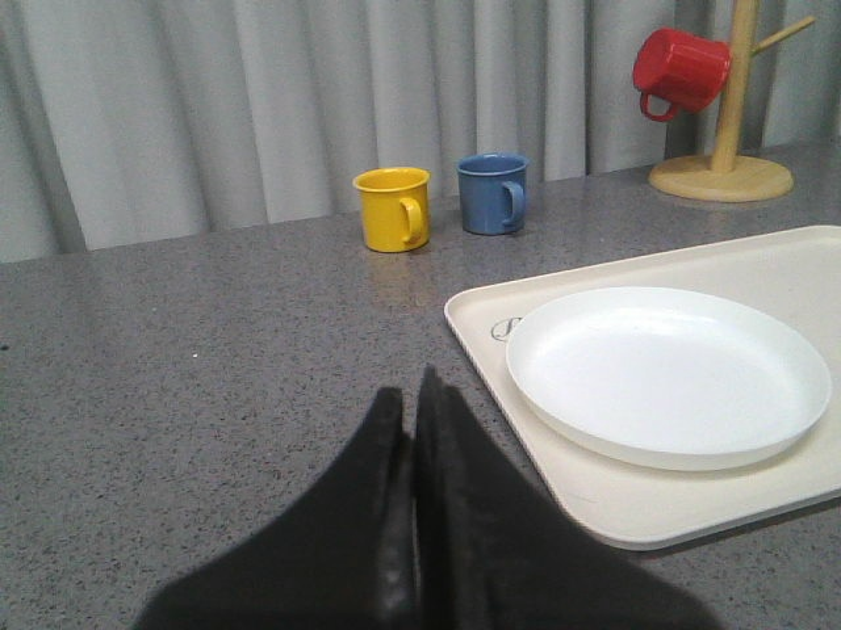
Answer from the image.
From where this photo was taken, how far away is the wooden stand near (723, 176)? About 0.734 m from the camera.
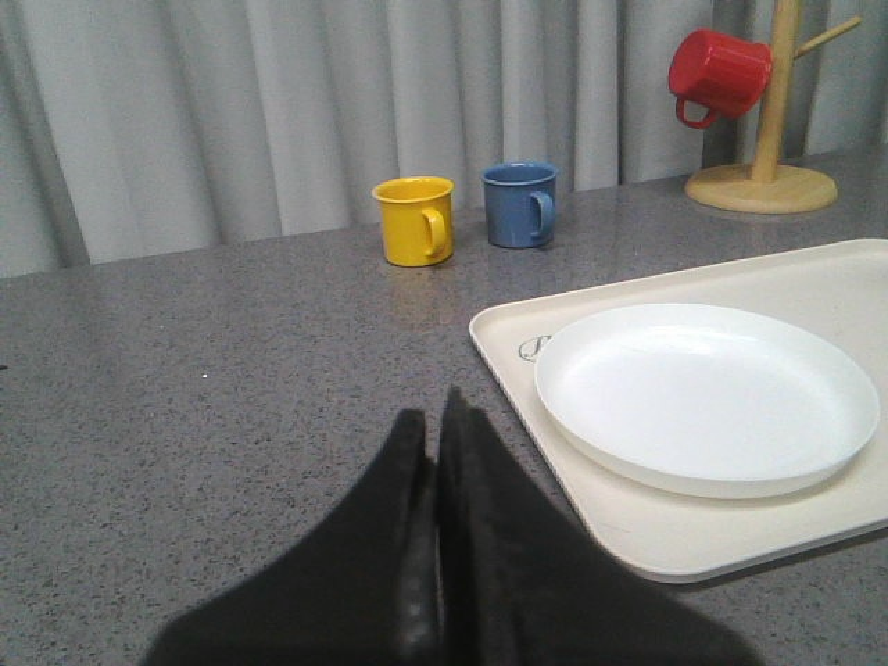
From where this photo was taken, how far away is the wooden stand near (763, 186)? About 0.733 m from the camera.
